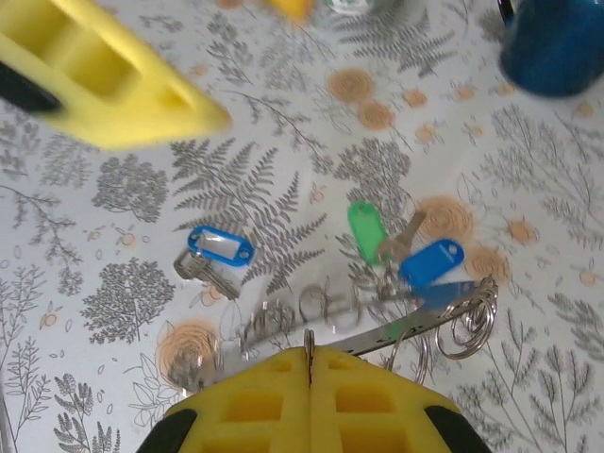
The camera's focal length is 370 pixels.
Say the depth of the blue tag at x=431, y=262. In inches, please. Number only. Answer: 9.6
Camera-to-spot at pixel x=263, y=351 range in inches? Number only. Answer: 9.1
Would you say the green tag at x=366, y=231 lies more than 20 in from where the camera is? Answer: No.
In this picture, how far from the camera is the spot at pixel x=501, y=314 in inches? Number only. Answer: 9.2
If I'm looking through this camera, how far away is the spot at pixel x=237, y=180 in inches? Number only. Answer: 11.3
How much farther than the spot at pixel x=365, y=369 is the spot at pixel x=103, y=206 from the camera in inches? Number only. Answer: 8.1
